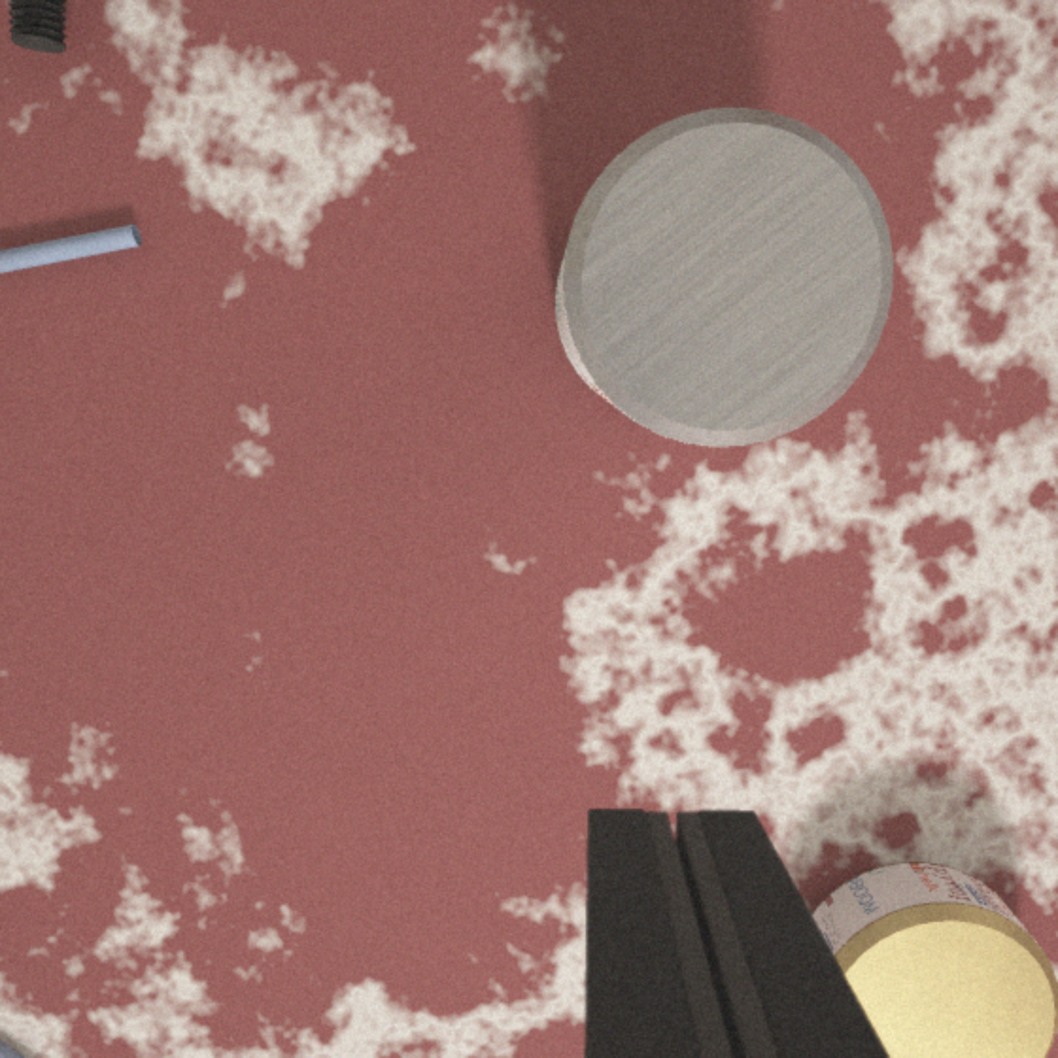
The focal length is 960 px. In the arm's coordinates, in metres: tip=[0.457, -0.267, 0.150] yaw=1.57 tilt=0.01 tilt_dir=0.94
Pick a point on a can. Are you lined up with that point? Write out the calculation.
Can: at (726, 278)
Where the gripper would land: (580, 513)
Gap right in the image ≈ 0.026 m
Gap up in the image ≈ 0.071 m
Image right, in the arm's axes = (cos(yaw), sin(yaw)) = (cos(1.57), sin(1.57)) = (0.001, 1.000)
Image up, in the arm's axes = (-sin(yaw), cos(yaw)) = (-1.000, 0.001)
Move = gap right × image right + gap up × image up = 0.026 × (0.001, 1.000) + 0.071 × (-1.000, 0.001) = (-0.071, 0.026) m
Goal = tip + move = (0.457, -0.267) + (-0.071, 0.026) = (0.386, -0.241) m
Length of the move = √((-0.071)² + 0.026²) = 0.076 m
Lined up (within 0.02 m)? 0.076 ≥ 0.02, so no
